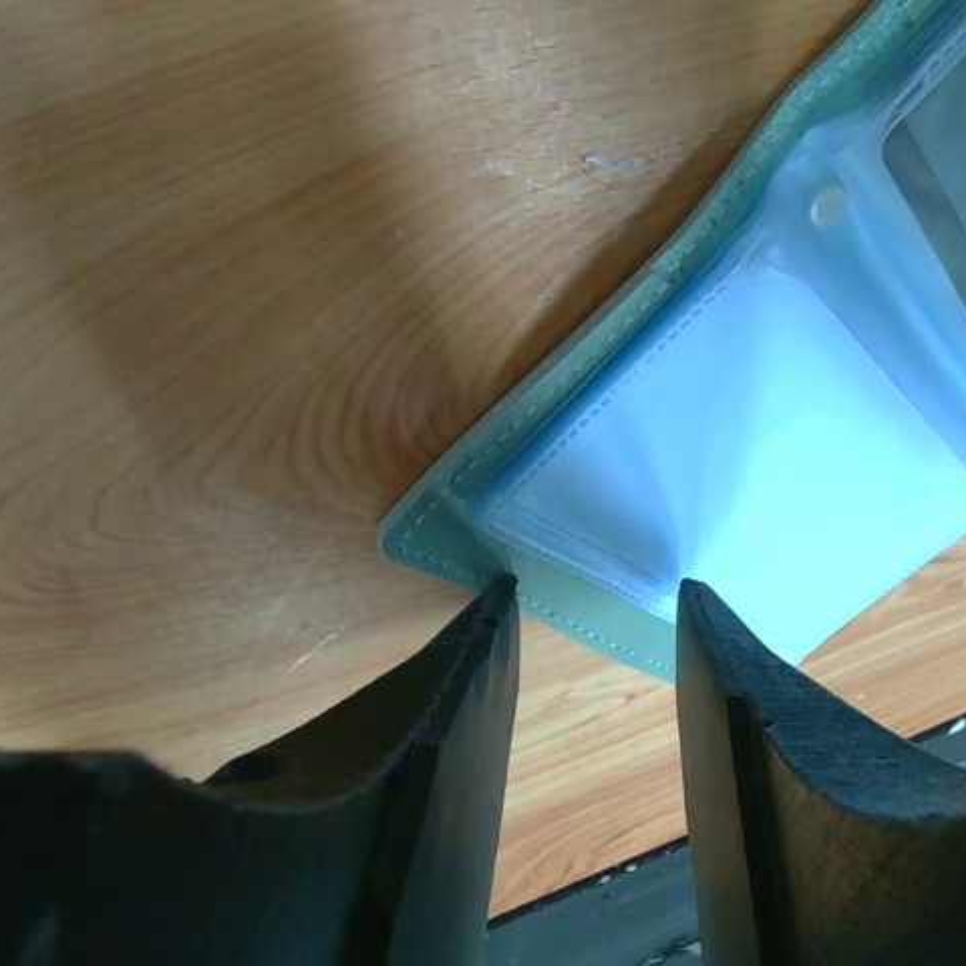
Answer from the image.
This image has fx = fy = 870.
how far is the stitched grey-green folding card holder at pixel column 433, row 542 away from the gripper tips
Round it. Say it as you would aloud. Three centimetres.
